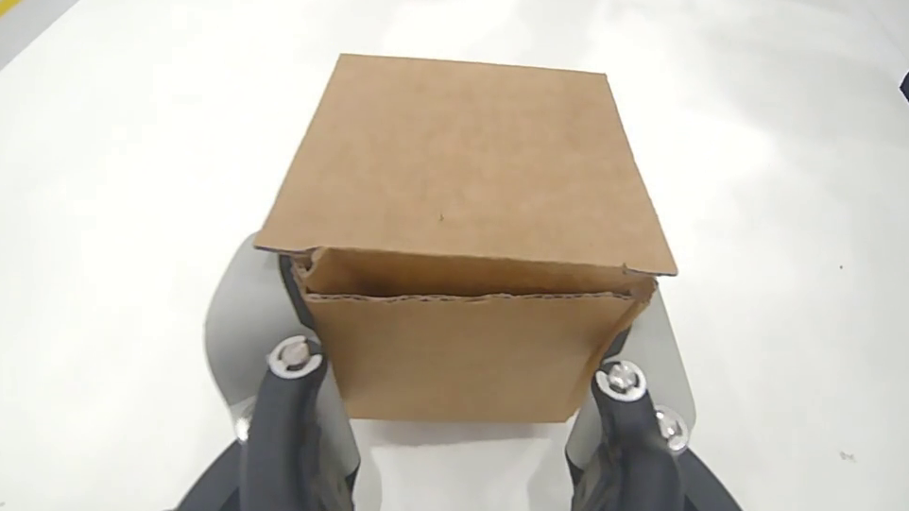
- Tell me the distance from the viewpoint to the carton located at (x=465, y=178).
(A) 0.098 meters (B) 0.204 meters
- A
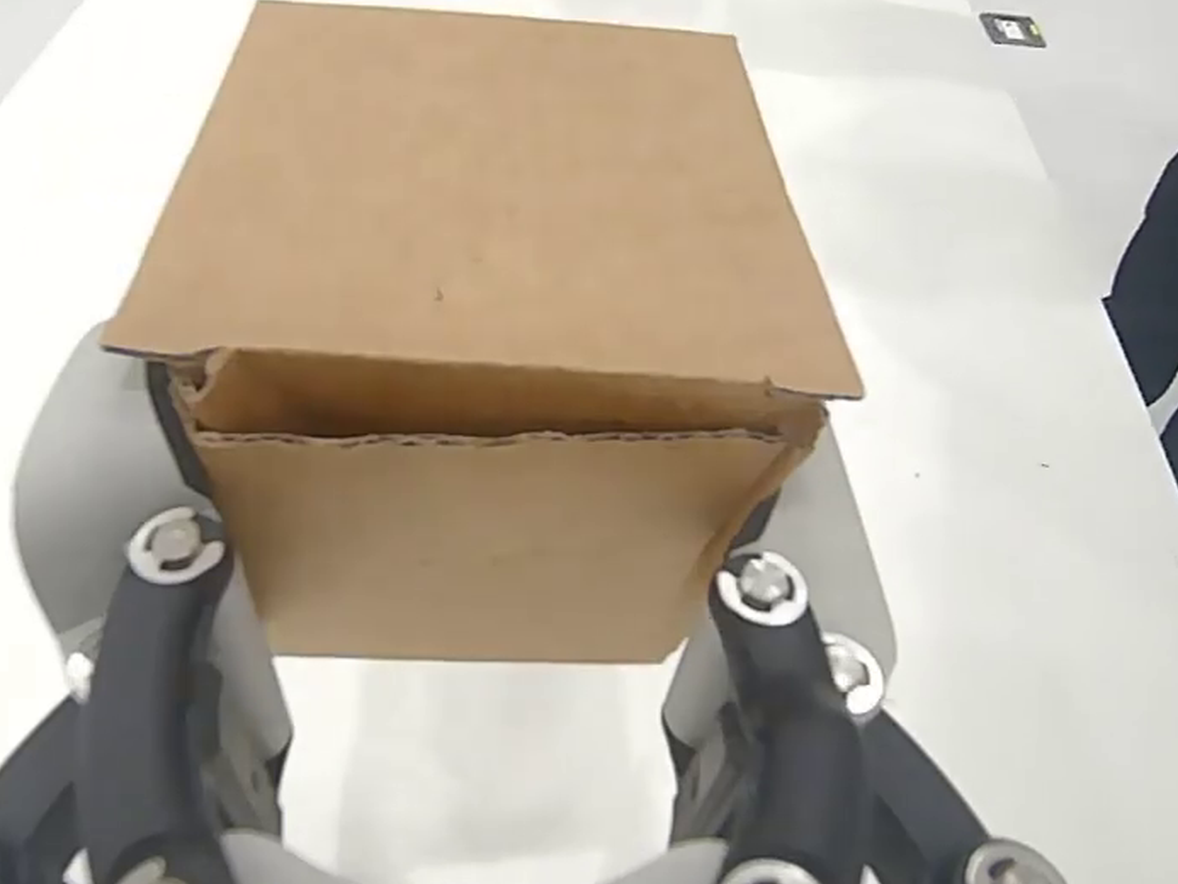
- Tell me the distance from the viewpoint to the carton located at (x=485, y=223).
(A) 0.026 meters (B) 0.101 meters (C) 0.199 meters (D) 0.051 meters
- B
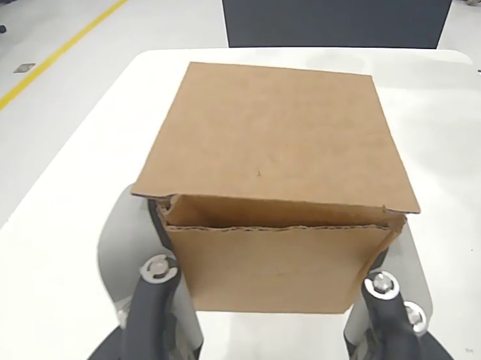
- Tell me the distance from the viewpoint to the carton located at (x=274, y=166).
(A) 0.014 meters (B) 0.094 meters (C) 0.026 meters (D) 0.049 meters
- B
